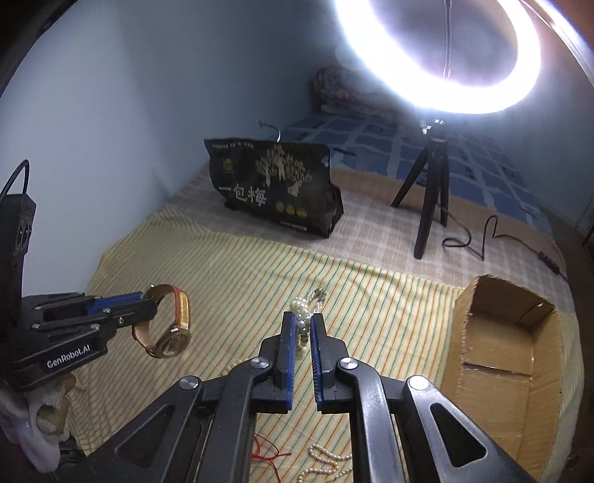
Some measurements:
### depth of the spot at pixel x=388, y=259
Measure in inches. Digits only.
12.3

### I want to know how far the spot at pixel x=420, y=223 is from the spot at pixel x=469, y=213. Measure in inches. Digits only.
7.5

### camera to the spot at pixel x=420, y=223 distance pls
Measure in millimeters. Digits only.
304

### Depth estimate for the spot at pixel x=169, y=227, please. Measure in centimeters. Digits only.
40.0

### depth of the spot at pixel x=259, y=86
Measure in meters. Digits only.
0.605

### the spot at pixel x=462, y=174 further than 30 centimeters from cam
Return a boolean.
True

